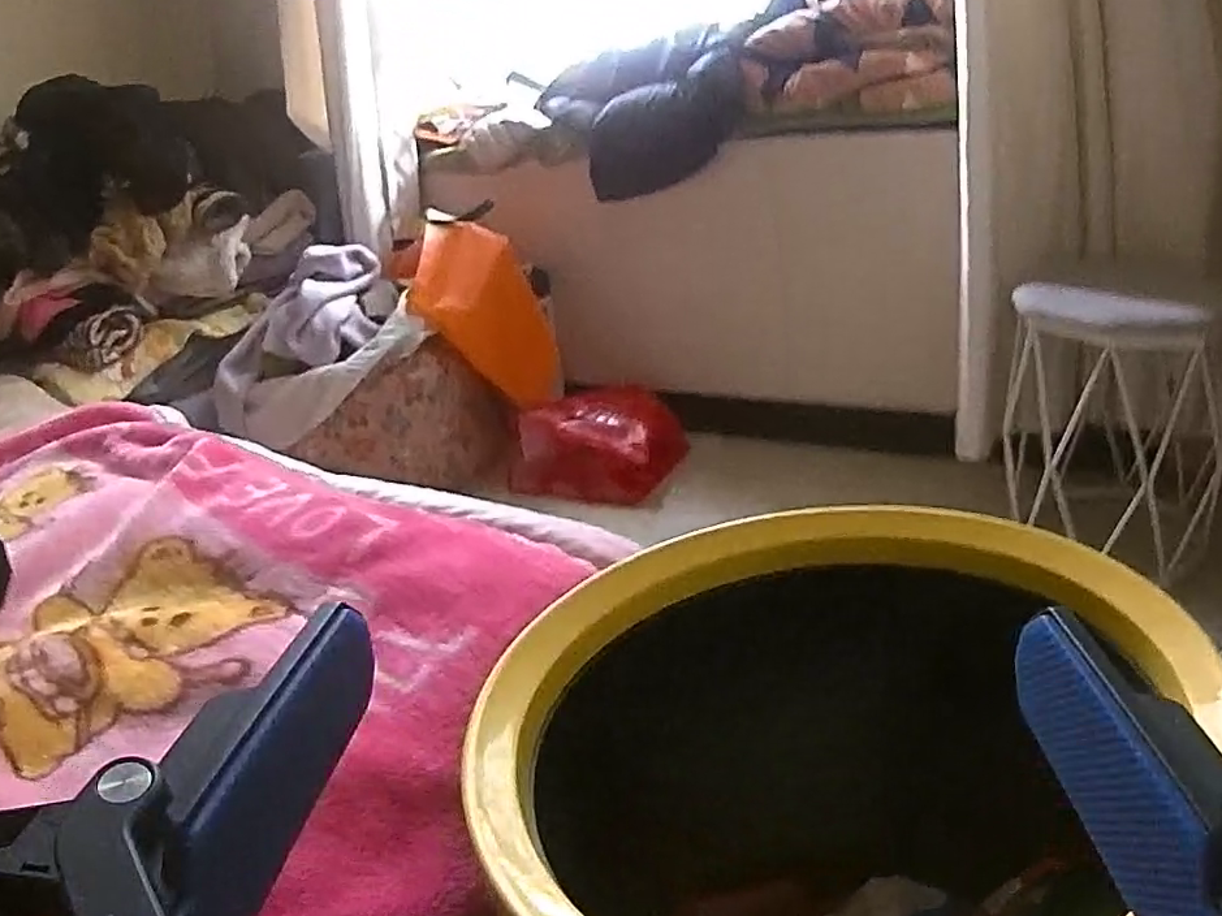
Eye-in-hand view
Question: How long is the orange bag seen at column 482, row 307 in reality?
Answer: approx. 0.42 metres

